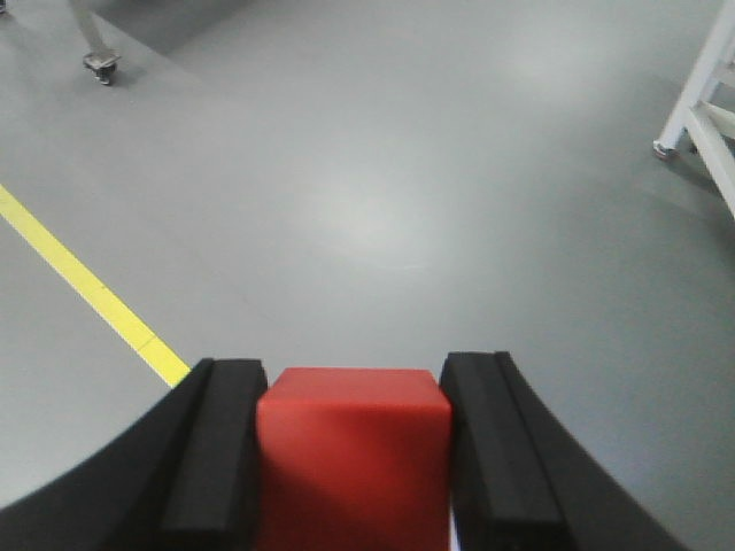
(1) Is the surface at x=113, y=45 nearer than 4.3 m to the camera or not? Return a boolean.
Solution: true
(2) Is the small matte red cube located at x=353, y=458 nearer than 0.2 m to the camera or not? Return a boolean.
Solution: true
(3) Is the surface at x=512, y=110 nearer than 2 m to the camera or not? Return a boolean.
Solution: true
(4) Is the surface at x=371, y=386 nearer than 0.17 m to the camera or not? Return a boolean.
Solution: true
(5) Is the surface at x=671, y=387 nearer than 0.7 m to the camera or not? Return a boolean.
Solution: false
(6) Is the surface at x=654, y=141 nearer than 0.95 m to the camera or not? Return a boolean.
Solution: false
